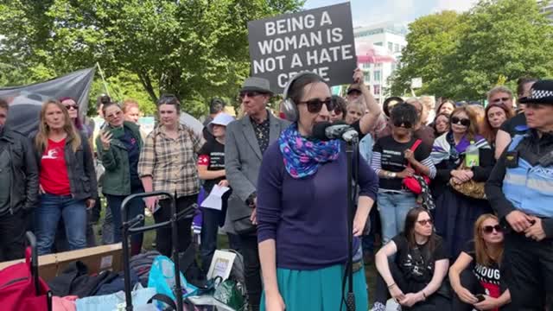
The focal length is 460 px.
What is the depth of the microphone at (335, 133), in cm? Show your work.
Edge pixels: (312, 129), (358, 133)
True size across the line of sight ~ 18.9 cm
Size in the image = sqrt((358 - 312)**2 + (133 - 129)**2) = 46 px
Depth = focal length * true size / size in the image = 460 * 18.9 / 46 = 189.0 cm
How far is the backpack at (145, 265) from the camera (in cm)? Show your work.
Edge pixels: (150, 250), (135, 281)
True size across the line of sight ~ 31.1 cm
Size in the image = sqrt((150 - 135)**2 + (281 - 250)**2) = 34 px
Depth = focal length * true size / size in the image = 460 * 31.1 / 34 = 420.8 cm
